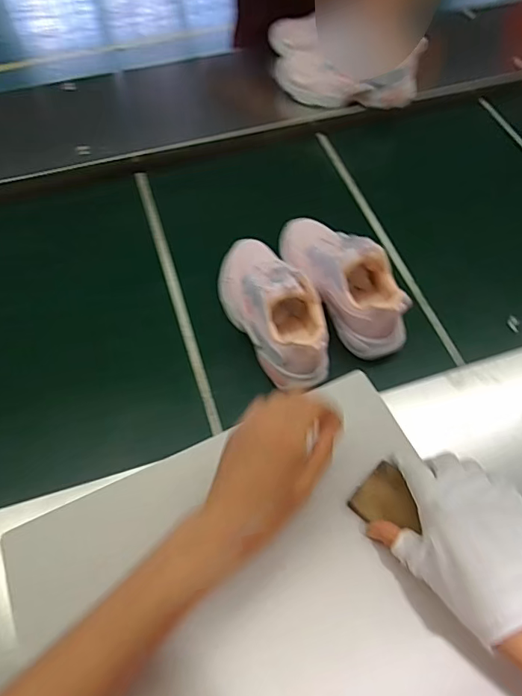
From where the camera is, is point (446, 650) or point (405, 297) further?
point (405, 297)

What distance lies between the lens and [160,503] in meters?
0.390

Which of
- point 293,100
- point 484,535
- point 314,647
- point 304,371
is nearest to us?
point 484,535

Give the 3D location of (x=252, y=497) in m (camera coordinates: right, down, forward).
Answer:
(-0.006, 0.098, 0.302)

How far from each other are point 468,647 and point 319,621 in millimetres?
110

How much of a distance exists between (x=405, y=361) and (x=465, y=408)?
0.304 ft

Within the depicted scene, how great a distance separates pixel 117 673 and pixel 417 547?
22.0 cm

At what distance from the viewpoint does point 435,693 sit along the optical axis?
1.086ft

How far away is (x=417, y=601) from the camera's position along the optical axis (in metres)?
0.354

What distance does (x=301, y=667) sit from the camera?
0.346m

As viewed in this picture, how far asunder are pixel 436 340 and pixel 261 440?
36.8 cm

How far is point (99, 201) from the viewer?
0.754 meters

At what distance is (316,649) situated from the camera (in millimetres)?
352

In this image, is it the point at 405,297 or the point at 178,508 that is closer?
the point at 178,508

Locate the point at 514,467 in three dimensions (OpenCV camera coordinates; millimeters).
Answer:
(264, 125, 483)

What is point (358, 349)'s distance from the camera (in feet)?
1.901

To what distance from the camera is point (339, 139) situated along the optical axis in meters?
0.848

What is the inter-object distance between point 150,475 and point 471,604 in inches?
10.18

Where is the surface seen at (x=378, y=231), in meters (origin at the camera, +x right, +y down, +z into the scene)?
(0.171, -0.168, 0.689)

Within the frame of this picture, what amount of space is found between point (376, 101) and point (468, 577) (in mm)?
744

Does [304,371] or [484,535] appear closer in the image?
[484,535]

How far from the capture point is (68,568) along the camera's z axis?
35.3cm

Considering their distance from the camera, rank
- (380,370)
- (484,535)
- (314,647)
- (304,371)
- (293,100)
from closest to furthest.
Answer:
(484,535), (314,647), (304,371), (380,370), (293,100)
